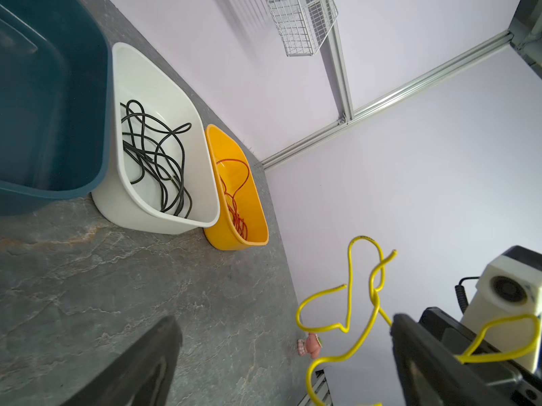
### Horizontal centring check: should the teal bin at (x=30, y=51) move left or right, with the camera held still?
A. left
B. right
B

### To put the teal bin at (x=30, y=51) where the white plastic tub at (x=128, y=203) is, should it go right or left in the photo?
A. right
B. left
A

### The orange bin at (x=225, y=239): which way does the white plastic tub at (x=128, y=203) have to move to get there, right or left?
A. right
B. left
A

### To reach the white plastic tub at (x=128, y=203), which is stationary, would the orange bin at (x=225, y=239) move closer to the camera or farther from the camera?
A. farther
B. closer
B

